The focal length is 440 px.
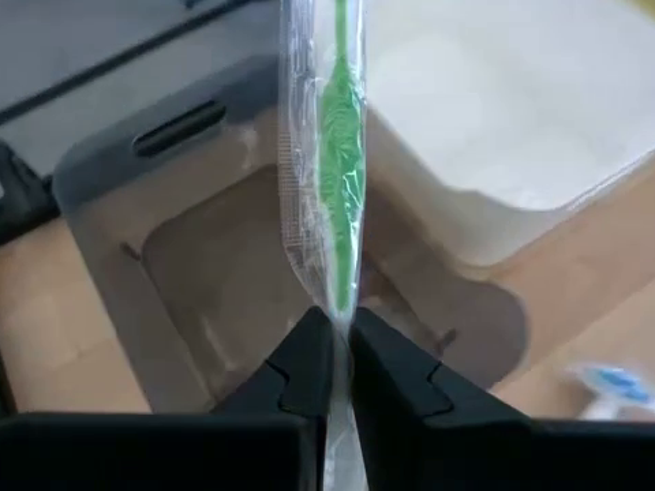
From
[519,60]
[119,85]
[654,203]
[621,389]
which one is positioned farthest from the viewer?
[119,85]

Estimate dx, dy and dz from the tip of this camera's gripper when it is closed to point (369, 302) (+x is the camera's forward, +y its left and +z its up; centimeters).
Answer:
(15.1, -2.2, -1.3)

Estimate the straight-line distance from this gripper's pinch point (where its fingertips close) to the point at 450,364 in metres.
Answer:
0.154

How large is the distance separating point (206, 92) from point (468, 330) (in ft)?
0.637

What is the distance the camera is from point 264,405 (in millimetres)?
59

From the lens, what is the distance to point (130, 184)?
0.820ft

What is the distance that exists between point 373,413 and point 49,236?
0.279m

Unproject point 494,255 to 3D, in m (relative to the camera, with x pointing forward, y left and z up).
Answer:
(0.252, -0.092, -0.006)

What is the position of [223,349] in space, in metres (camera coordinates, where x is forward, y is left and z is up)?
(0.243, 0.059, -0.058)

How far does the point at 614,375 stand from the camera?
21.8 centimetres

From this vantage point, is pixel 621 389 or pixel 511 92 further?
pixel 511 92

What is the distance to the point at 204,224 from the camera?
27.9cm

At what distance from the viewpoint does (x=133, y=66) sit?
153.4cm

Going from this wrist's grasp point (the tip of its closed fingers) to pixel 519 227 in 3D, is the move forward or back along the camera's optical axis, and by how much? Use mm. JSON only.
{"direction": "forward", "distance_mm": 101}

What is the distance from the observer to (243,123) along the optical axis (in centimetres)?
26.2

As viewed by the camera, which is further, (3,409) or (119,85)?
(119,85)

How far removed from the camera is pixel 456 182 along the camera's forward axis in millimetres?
221

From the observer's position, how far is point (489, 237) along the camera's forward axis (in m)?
0.232

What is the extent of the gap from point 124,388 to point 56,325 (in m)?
0.062

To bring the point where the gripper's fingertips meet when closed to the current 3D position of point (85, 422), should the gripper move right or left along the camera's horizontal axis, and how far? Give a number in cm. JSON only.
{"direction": "left", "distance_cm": 2.1}

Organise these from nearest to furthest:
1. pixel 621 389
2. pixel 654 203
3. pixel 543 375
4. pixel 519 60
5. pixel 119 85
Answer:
pixel 621 389, pixel 543 375, pixel 654 203, pixel 519 60, pixel 119 85

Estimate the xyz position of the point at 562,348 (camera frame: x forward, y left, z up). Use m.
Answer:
(0.247, -0.127, -0.056)

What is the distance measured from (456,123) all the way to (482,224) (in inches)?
4.71

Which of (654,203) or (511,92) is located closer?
(654,203)

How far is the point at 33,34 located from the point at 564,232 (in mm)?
2036

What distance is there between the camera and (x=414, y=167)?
24.5cm

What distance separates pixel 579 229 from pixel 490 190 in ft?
0.372
